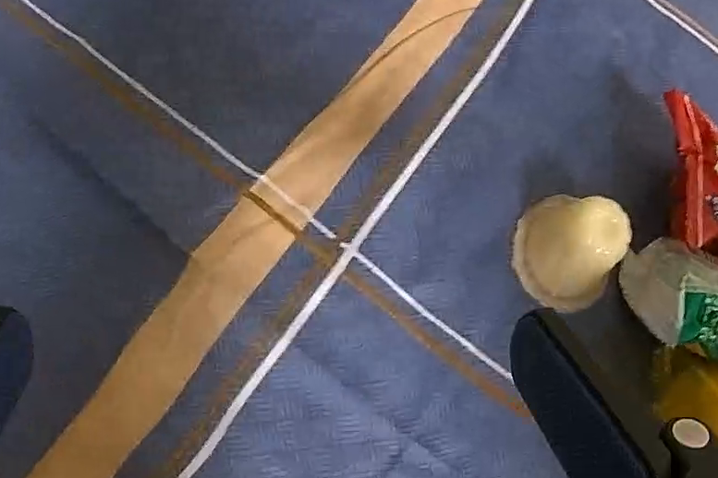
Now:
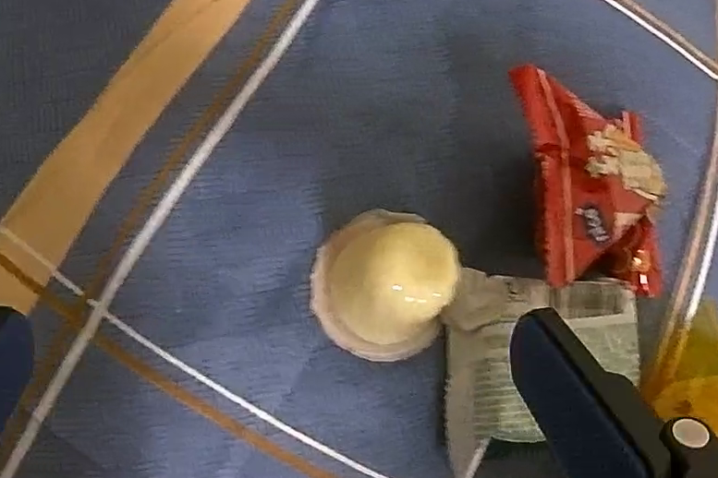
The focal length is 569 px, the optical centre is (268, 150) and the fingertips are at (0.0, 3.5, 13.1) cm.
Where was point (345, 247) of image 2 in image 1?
[539, 219]
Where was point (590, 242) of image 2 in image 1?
[715, 221]
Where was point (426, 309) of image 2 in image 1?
[607, 263]
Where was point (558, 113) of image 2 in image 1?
[696, 126]
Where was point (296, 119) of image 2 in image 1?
[502, 118]
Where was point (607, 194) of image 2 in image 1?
out of view
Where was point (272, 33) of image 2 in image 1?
[483, 51]
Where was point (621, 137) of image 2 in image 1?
out of view
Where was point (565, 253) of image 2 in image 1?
[697, 228]
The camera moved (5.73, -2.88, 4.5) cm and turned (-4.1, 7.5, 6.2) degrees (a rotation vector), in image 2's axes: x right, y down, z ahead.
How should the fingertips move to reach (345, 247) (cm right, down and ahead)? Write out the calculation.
Same point in image 1: (539, 219)
Lens distortion: too large to triangulate
Depth by eye: about 17.0 cm
Right of the camera = (x - centre x) * depth / focal length = (345 - 268) * 17.0 / 569 = 2.3 cm
Down from the camera = (y - centre y) * depth / focal length = (247 - 150) * 17.0 / 569 = 2.9 cm
From the fingertips = (right, down, depth) - fingertips = (2.3, 2.9, 17.0) - (0.0, 3.5, 13.1) = (2.3, -0.6, 3.9) cm
Between the fingers? no
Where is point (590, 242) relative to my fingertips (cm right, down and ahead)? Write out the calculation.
Same point in image 1: (715, 221)
Lens distortion: significant, but it mostly cancels in the depth
Corrected for the turn = (715, 221) rotated by (4.1, -7.5, -6.2) degrees = (606, 135)
Parallax in y = 135 - 242 = -107 px
Pixels from centre = 135 - 150 = -15 px
Depth = (focal length * move down - pixels from centre * move ahead) / parallax = (569 * (-2.88) - (-15) * 4.5) / (-107) = (-1638.72 - (-67.5)) / (-107) = -1571.22 / (-107) = 14.7 cm
Right of the camera: about 9.5 cm
Down from the camera: about 2.7 cm
From the fingertips = (right, down, depth) - fingertips = (9.5, 2.7, 14.7) - (0.0, 3.5, 13.1) = (9.5, -0.8, 1.6) cm
Between the fingers? no
